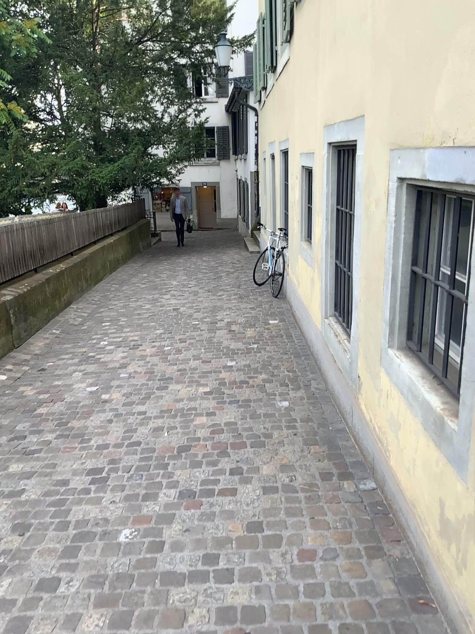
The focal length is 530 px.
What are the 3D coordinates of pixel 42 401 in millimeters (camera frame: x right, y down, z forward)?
(-1528, 716, 4129)

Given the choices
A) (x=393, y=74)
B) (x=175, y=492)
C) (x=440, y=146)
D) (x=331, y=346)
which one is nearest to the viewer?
(x=440, y=146)

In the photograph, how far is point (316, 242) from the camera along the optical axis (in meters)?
4.39

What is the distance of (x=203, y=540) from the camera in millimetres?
2326

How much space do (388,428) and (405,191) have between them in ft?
3.65

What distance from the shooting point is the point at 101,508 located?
2.63 m

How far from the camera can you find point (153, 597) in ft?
6.62

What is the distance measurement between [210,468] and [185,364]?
1894 millimetres

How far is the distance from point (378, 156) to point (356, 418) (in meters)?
1.55

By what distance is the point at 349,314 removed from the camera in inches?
143

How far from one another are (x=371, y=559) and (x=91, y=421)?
2.21m

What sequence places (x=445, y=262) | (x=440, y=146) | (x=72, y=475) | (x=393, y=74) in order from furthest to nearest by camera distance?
(x=72, y=475), (x=393, y=74), (x=445, y=262), (x=440, y=146)

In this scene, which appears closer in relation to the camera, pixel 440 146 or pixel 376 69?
pixel 440 146

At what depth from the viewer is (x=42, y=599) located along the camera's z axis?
2.03 m

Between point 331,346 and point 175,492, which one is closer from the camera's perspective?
point 175,492

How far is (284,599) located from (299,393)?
2.12 meters

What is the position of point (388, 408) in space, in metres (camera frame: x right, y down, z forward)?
(0.73, 0.47, 2.51)

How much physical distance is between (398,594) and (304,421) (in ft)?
5.22

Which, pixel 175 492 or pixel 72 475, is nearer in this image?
pixel 175 492

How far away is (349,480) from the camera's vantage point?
2729 mm

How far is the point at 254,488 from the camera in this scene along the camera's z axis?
2.71 meters

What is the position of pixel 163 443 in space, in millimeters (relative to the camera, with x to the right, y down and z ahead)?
(-457, 831, 3279)

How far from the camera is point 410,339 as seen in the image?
2.41 m
